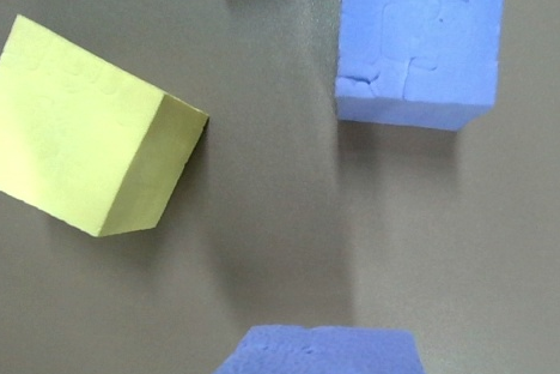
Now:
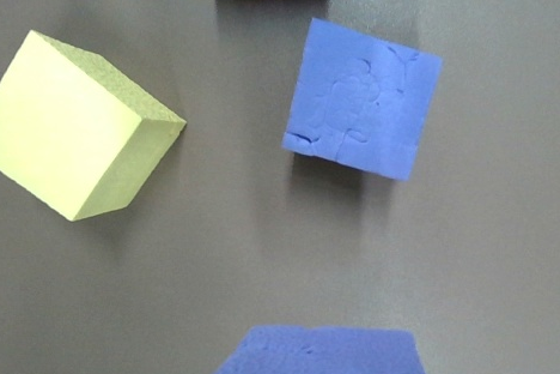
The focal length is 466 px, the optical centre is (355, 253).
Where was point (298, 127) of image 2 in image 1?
[351, 67]
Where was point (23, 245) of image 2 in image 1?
[43, 296]
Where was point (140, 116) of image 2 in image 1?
[160, 92]
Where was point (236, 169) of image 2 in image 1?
[273, 158]
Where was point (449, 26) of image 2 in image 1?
out of view
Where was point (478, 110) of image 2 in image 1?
[536, 36]
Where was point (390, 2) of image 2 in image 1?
out of view
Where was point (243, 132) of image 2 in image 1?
[275, 114]
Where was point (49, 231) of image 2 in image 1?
[71, 274]
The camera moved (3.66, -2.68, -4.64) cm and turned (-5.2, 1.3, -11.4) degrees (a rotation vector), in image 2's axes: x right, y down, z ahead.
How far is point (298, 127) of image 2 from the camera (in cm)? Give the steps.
In image 1: (351, 67)
Lens distortion: small
With the camera's turn undone = (351, 67) rotated by (5.2, -1.3, 11.4) degrees = (383, 18)
Disparity in y = 18 - 127 = -109 px
Pixels from centre = 18 - 253 = -235 px
Depth = (focal length · move down - pixels from centre · move ahead) / disparity = (466 · (-2.68) - (-235) · (-4.64)) / (-109) = (-1248.88 - 1090.4) / (-109) = -2339.28 / (-109) = 21.5 cm
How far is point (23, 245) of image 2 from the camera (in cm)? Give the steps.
In image 1: (43, 296)
Lens distortion: small
With the camera's turn undone = (43, 296) rotated by (5.2, -1.3, 11.4) degrees = (29, 190)
Disparity in y = 190 - 245 = -55 px
Pixels from centre = 190 - 253 = -63 px
Depth = (focal length · move down - pixels from centre · move ahead) / disparity = (466 · (-2.68) - (-63) · (-4.64)) / (-55) = (-1248.88 - 292.32) / (-55) = -1541.2 / (-55) = 28.0 cm
